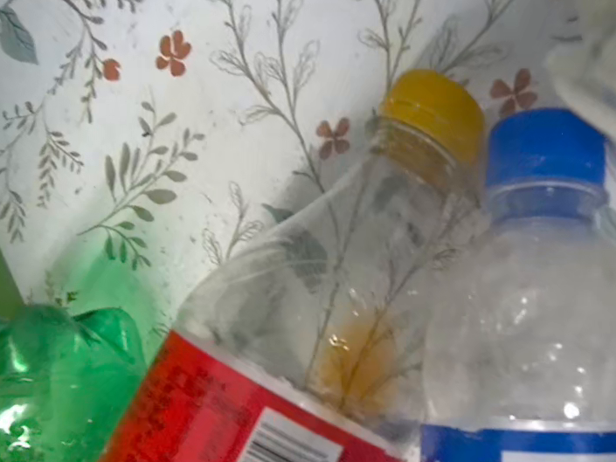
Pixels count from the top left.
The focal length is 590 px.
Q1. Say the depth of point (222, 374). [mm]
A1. about 133 mm

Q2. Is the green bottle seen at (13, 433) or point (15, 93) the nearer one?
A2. the green bottle seen at (13, 433)

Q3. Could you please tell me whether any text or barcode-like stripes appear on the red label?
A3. Yes, the red label has a white patch with dark barcode-like stripes.

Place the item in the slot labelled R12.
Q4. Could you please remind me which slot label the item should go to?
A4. The item should go to the slot labelled R12.

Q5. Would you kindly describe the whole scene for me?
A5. Several plastic bottles are close together against a pale surface decorated with plants. A clear one with a yellow cap and a red label leans in the middle, beside a clear one with a blue cap and a blue label on the right. Part of a shiny green plastic item, which looks like the base of a bottle, is at the lower left.

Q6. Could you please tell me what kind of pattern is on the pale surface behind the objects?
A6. Flowers and leafy sprigs

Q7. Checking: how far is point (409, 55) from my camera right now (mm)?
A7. about 200 mm

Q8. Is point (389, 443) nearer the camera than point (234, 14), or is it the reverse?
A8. point (389, 443)

